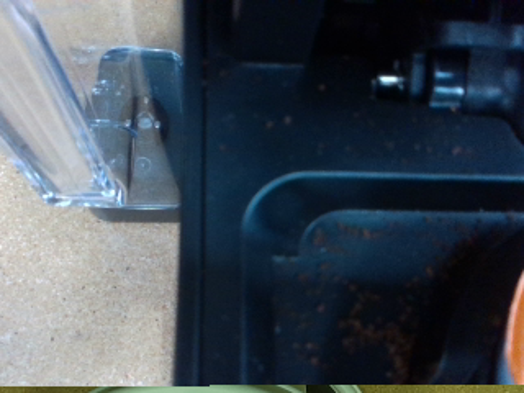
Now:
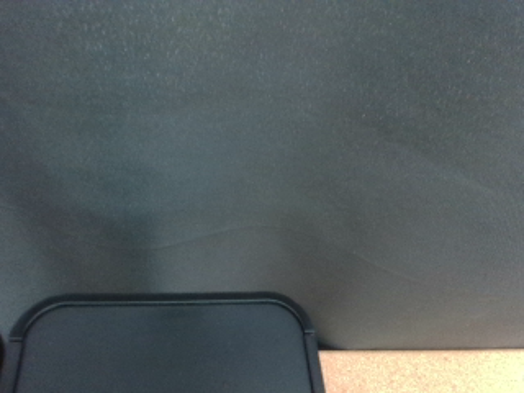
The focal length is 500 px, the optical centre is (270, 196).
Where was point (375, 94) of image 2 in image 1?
out of view
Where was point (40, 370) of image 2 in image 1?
out of view
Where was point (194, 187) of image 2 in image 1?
out of view
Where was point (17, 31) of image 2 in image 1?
out of view
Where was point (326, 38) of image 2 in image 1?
out of view
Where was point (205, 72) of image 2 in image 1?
out of view
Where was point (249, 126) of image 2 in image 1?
out of view
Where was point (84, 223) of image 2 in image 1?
out of view
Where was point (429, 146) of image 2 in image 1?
out of view
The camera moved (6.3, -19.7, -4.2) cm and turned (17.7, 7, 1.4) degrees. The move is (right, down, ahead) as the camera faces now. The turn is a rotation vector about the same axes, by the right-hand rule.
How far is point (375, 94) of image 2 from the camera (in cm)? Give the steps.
Match in image 1: out of view, so can't triangulate
Estimated depth ≈ 26.4 cm
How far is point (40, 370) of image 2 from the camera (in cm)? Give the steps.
Match in image 1: out of view, so can't triangulate
Estimated depth ≈ 18.3 cm
